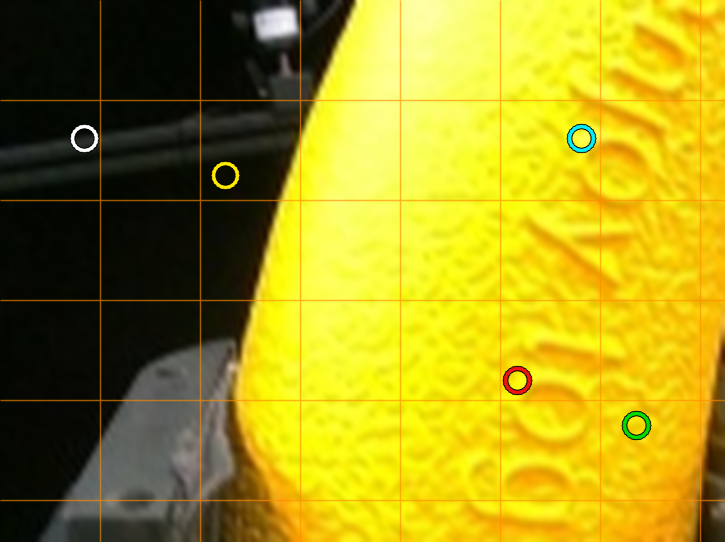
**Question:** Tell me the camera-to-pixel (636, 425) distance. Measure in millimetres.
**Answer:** roughly 75 millimetres

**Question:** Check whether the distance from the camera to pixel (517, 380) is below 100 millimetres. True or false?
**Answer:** true

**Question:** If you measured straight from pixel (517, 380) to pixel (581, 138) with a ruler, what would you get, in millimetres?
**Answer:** roughly 18 millimetres

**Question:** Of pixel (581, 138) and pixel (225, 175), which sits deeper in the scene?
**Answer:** pixel (225, 175)

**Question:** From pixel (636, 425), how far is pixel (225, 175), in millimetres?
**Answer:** roughly 986 millimetres

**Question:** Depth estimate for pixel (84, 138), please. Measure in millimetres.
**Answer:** roughly 982 millimetres

